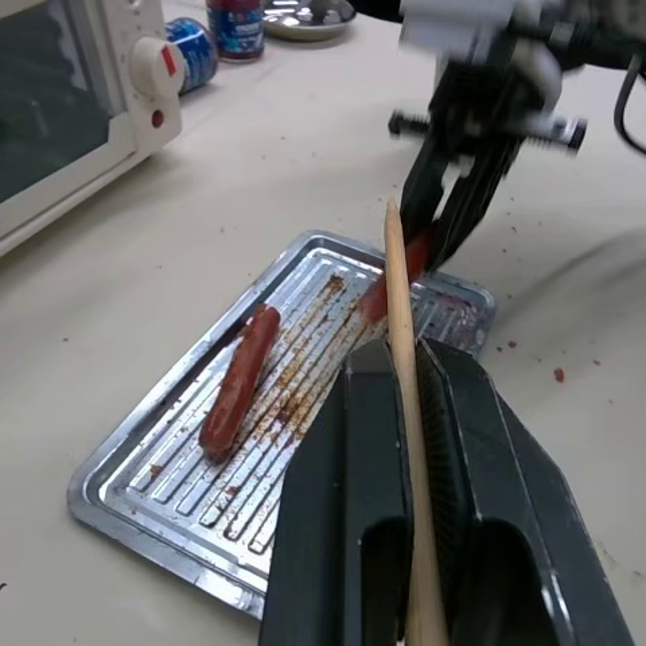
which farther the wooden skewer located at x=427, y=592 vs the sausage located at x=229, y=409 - the sausage
